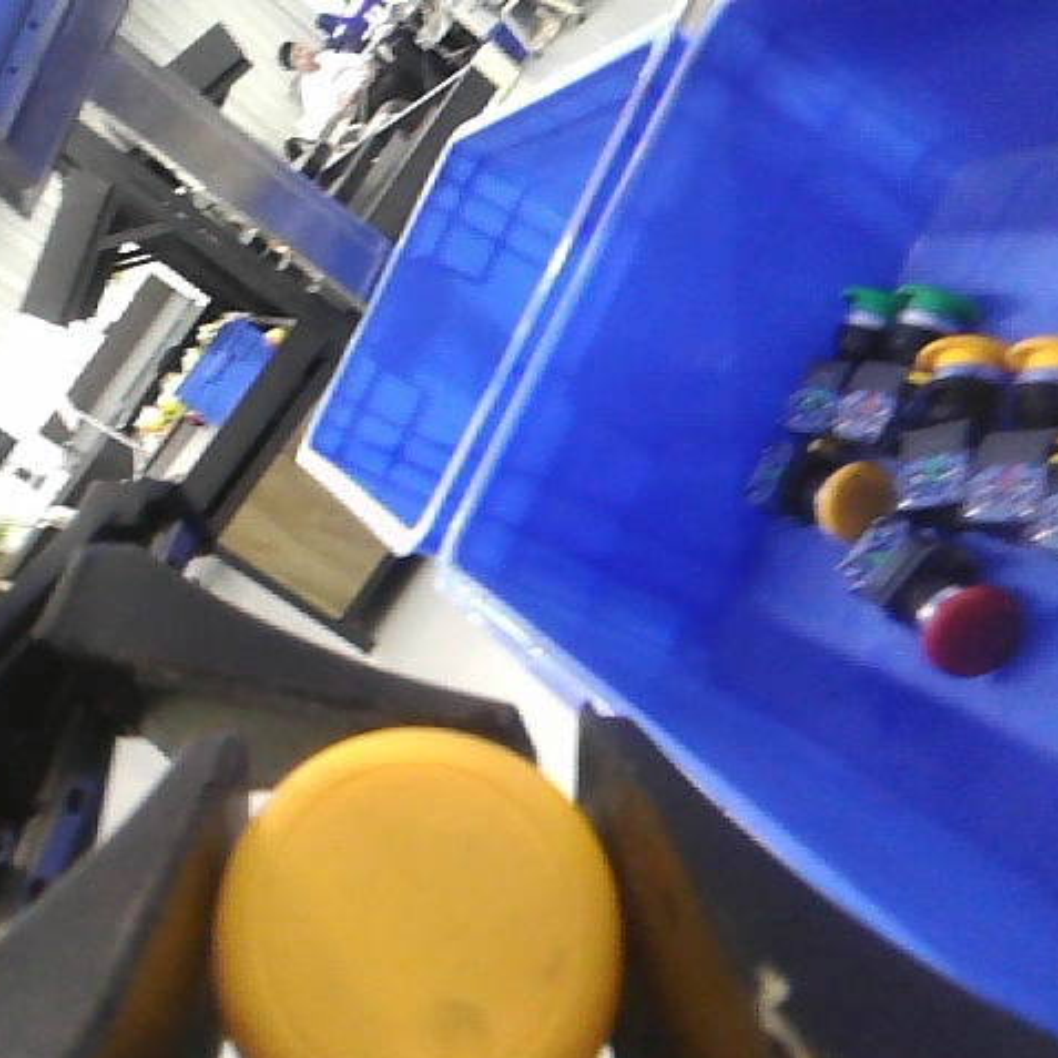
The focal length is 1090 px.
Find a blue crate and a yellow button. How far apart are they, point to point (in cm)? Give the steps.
Blue crate: at (435, 353), depth: about 98.9 cm
Yellow button: at (422, 914), depth: about 9.6 cm
Gap in the image plane: about 17.8 cm
Depth gap = 98.9 - 9.6 = 89.3 cm
Total distance = sqrt(gap in the image plane^2 + depth gap^2) = sqrt(17.8^2 + 89.3^2) = 91.1 cm
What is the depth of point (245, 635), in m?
0.169
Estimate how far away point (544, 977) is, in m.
0.093
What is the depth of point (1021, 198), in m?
0.518
